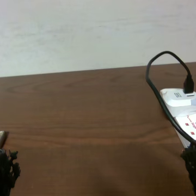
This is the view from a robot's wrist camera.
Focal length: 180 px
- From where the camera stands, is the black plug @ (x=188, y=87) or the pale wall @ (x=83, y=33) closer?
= black plug
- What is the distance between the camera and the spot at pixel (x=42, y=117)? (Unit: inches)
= 16.0
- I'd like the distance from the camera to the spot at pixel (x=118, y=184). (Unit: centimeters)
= 25.2
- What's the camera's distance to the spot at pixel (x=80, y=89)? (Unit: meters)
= 0.502
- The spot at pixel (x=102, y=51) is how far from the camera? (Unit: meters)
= 0.584
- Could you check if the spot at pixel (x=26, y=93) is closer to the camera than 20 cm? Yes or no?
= No
